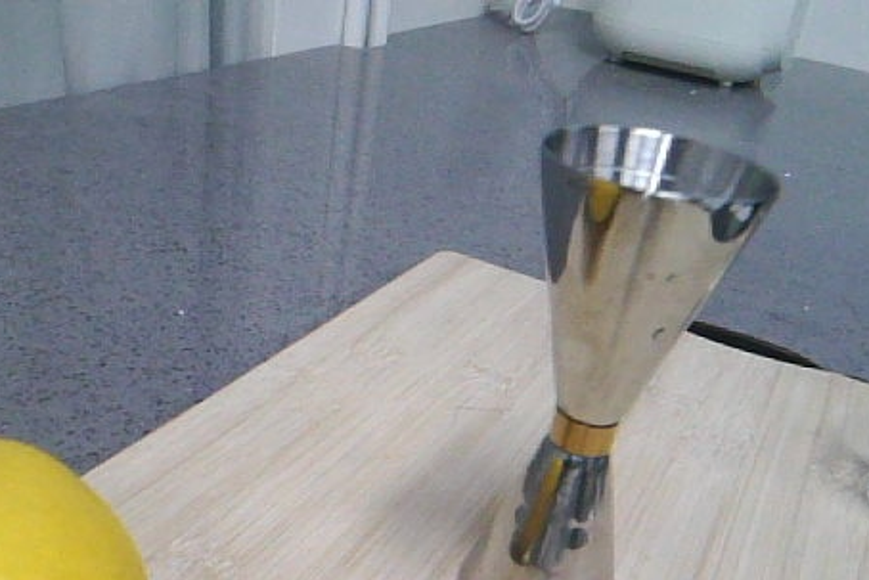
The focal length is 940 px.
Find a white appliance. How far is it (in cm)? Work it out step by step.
Location: (716, 39)
Edge pixels: (603, 42), (793, 42)
Size in the image = 793 - 603 = 190 px
Actual size: about 18.9 cm
Distance from the camera = focal length * actual size / size in the image = 940 * 18.9 / 190 = 93.5 cm
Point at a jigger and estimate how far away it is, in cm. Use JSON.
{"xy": [651, 211], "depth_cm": 16.9}
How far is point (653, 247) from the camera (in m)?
0.173
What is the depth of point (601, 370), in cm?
19.7
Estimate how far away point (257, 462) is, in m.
0.281
